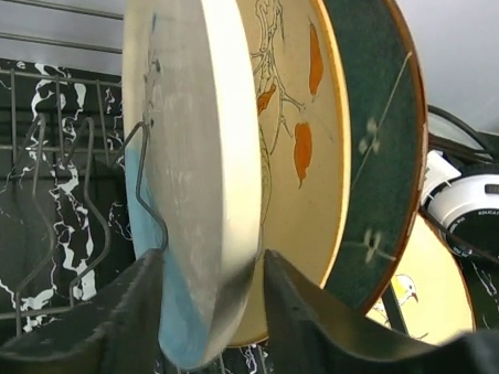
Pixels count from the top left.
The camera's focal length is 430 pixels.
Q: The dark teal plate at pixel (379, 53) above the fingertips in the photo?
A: yes
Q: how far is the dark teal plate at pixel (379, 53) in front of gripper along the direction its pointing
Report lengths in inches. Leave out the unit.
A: 2.9
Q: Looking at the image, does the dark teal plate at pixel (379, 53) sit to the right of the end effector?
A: yes
